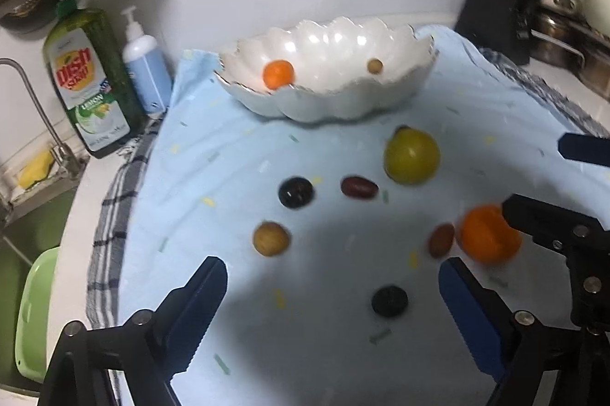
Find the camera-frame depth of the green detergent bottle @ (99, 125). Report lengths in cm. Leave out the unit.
29.5
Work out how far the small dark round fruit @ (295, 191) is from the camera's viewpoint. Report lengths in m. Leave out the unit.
0.220
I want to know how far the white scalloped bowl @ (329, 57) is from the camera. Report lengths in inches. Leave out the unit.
16.9
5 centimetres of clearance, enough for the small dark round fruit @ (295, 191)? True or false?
True
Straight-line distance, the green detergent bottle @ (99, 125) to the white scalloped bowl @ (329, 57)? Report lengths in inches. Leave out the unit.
14.7
